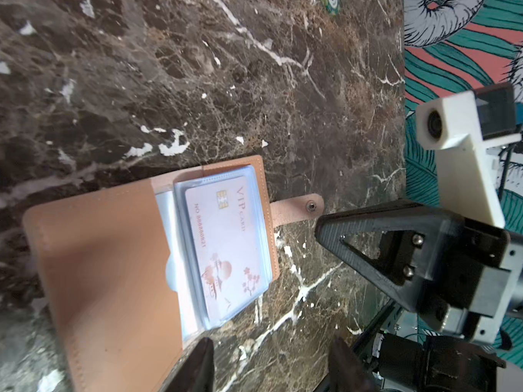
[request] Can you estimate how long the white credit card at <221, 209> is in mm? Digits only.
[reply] 89
